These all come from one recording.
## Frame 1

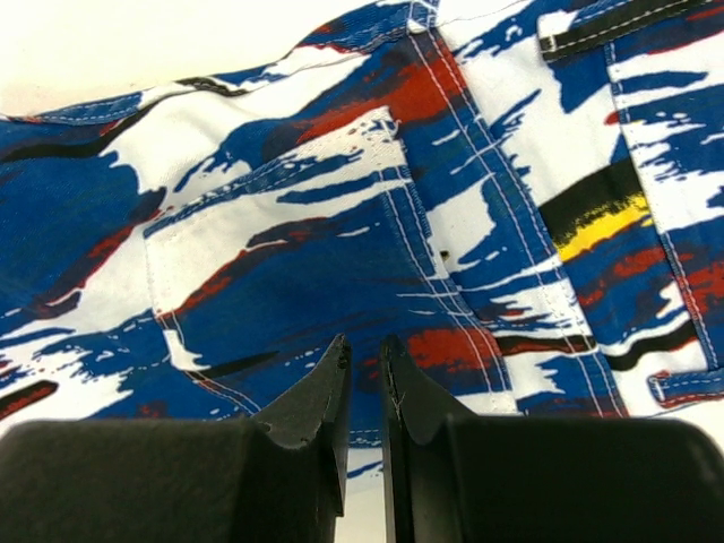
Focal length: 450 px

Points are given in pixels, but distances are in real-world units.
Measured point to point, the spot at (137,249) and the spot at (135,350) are 4.9 centimetres apart.
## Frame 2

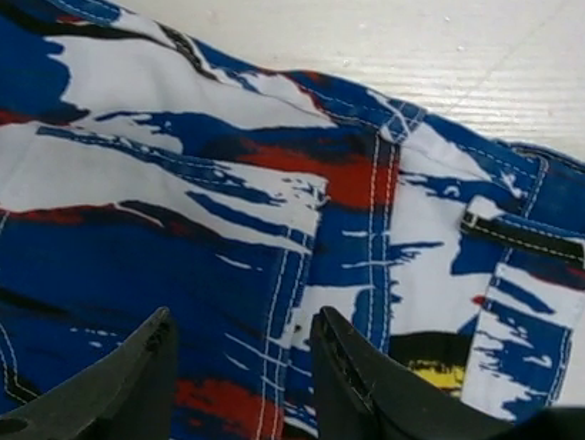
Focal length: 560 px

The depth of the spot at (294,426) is 23.9 centimetres.
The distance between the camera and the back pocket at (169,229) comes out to 23.3 centimetres.
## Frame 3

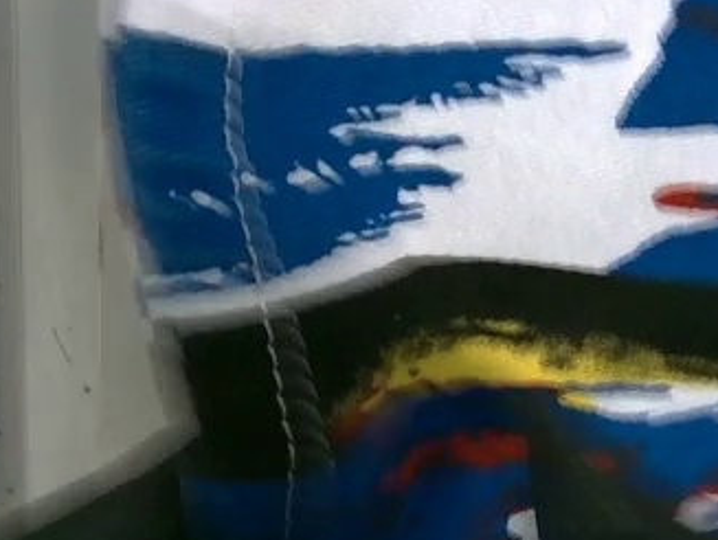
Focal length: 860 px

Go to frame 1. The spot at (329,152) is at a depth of 17.0 centimetres.
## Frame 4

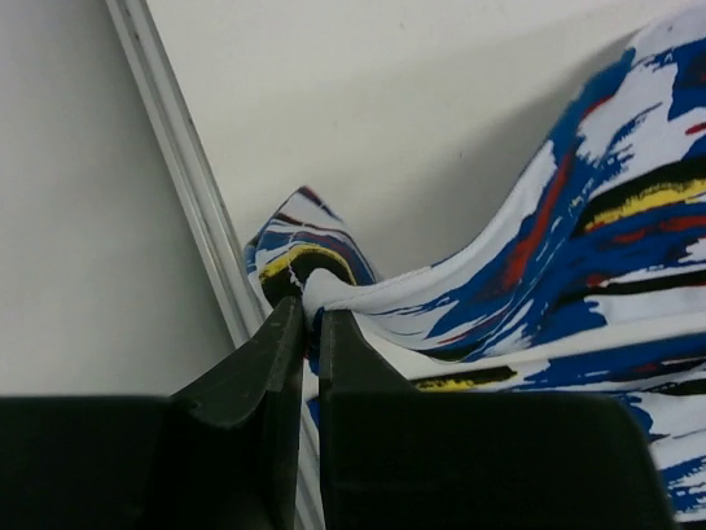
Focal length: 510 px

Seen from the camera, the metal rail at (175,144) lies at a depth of 40.3 centimetres.
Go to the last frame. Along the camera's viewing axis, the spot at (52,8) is 40.9 centimetres out.
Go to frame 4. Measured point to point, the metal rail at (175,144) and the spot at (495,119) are 24.7 centimetres apart.
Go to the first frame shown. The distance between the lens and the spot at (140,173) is 18.6 centimetres.
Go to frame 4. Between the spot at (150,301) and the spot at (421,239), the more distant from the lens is the spot at (150,301).
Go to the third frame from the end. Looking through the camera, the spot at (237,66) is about 24.2 centimetres away.
